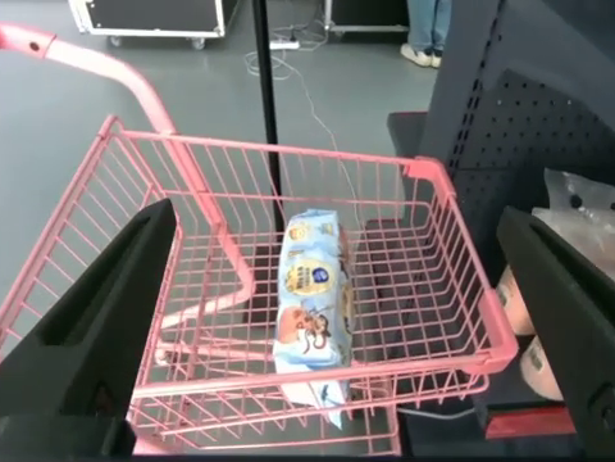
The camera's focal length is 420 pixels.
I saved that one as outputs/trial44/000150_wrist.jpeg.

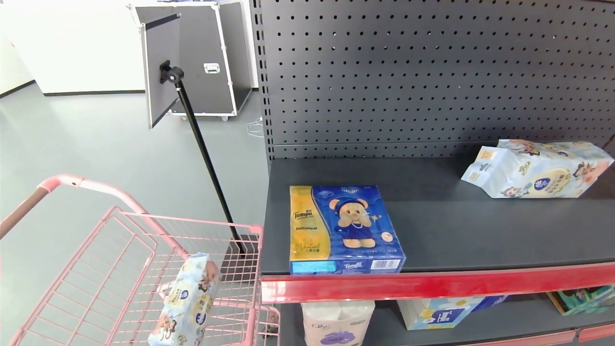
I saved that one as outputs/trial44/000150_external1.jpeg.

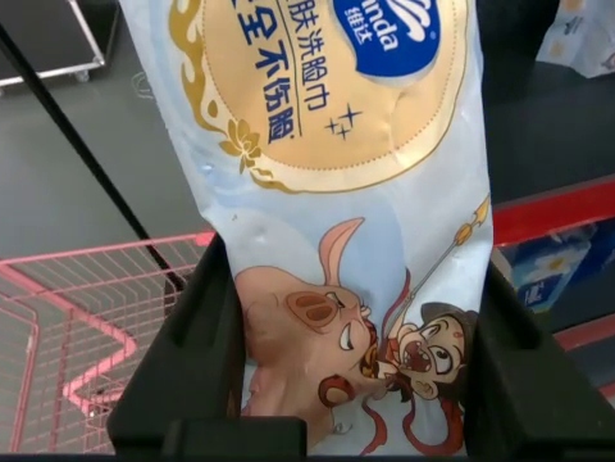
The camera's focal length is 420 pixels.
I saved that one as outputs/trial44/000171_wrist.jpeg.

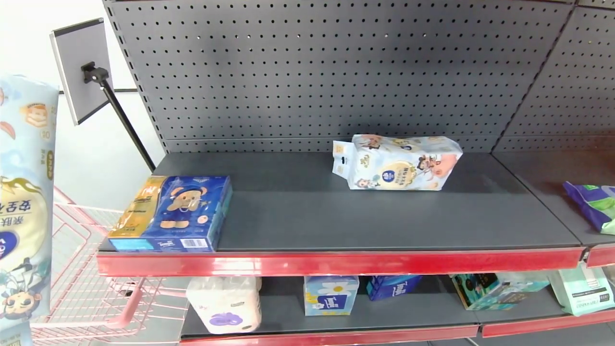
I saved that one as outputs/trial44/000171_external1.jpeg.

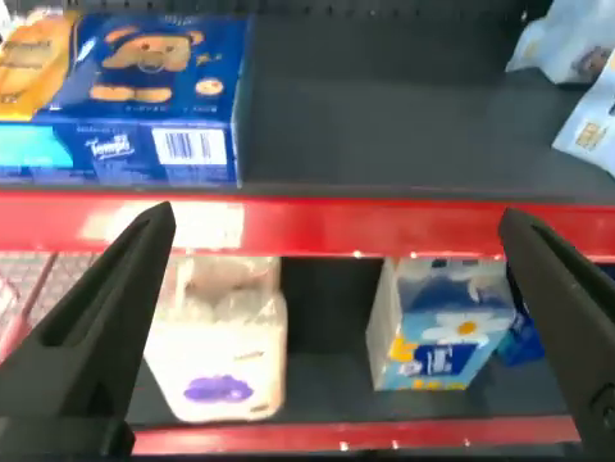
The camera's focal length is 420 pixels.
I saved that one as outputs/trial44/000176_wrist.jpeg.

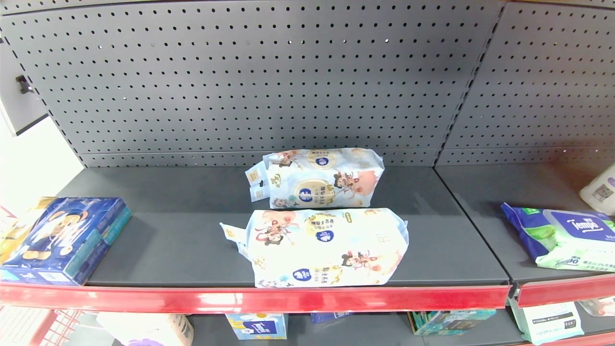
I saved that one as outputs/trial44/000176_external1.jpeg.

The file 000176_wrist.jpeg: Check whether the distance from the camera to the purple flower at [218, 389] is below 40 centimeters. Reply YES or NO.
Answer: NO
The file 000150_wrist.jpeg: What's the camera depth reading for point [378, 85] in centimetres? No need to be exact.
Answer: 214 centimeters
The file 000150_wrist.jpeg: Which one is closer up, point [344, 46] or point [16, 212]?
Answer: point [16, 212]
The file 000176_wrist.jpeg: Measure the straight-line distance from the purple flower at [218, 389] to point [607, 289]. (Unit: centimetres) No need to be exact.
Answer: 49 centimeters
